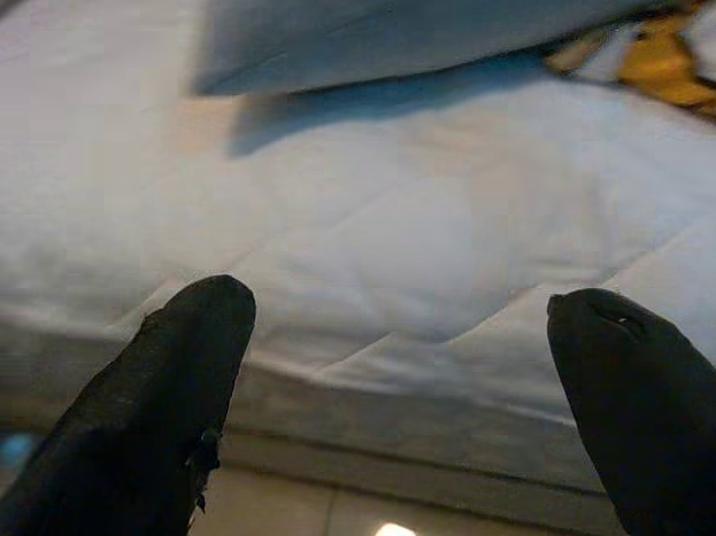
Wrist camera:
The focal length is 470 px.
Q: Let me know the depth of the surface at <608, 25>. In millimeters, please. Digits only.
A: 319
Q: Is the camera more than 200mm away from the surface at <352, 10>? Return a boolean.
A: true
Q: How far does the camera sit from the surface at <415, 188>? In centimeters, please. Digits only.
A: 32.9
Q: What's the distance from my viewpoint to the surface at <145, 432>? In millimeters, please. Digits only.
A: 61
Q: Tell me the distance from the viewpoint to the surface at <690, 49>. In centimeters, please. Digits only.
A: 29.1
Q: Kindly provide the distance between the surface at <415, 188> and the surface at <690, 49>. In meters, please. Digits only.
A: 0.193
